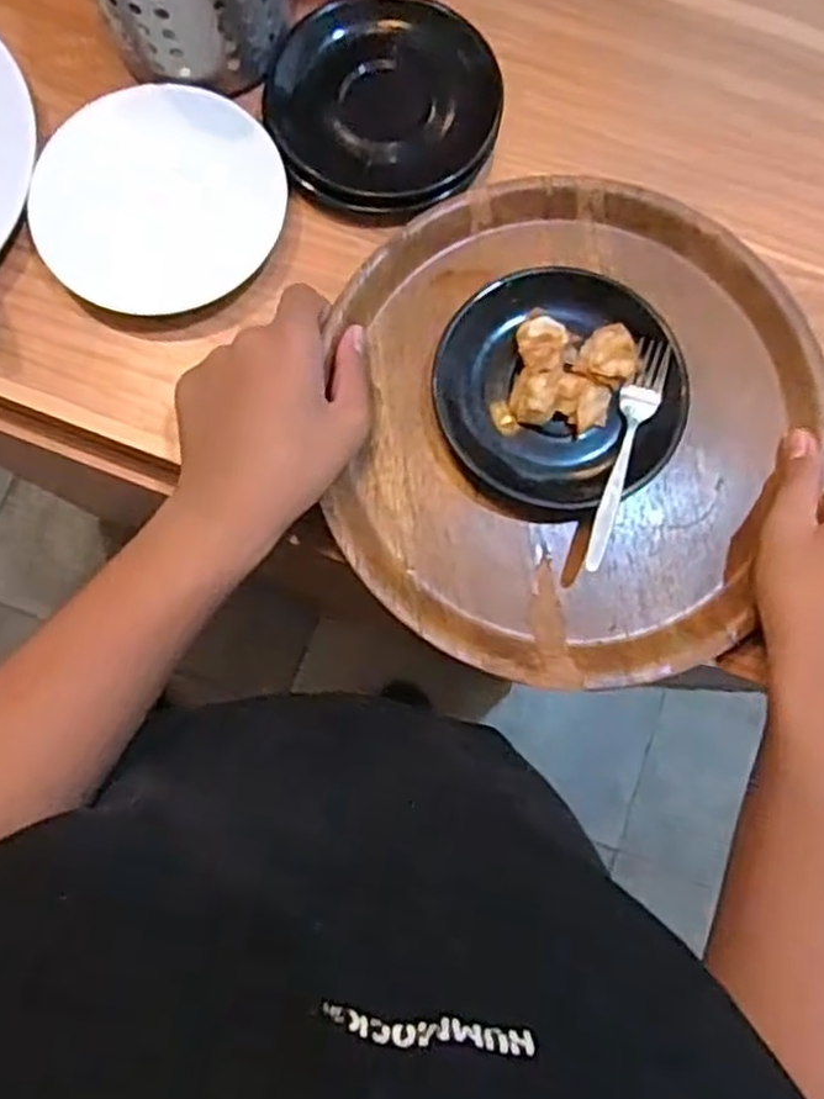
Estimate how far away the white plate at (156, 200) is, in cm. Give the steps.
Endpoints: (26, 203), (287, 203)
Real size ≈ 15.5 cm
Size in the image = 287 - 26 = 261 px
Focal length ≈ 840 px
Distance from the camera = focal length × real size / size in the image = 840 × 15.5 / 261 = 49.9 cm
